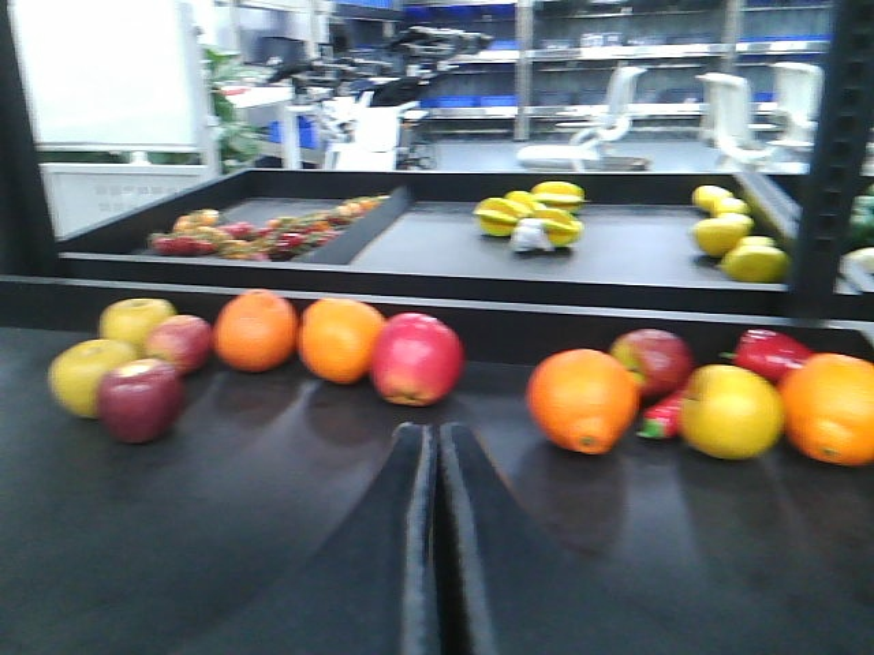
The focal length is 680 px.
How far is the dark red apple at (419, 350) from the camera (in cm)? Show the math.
Physical size: about 9.2 cm
Opposite edges: (409, 404), (427, 315)
Apparent size = sqrt((427 - 409)^2 + (404 - 315)^2) = 91 px
Depth = focal length * physical size / apparent size = 680 * 9.2 / 91 = 68.7 cm
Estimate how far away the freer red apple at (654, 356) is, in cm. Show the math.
Physical size: about 6.9 cm
Opposite edges: (634, 330), (677, 386)
Apparent size = sqrt((677 - 634)^2 + (386 - 330)^2) = 71 px
Depth = focal length * physical size / apparent size = 680 * 6.9 / 71 = 66.1 cm
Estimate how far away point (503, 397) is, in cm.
71.7
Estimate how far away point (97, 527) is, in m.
0.53
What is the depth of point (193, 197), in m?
1.44
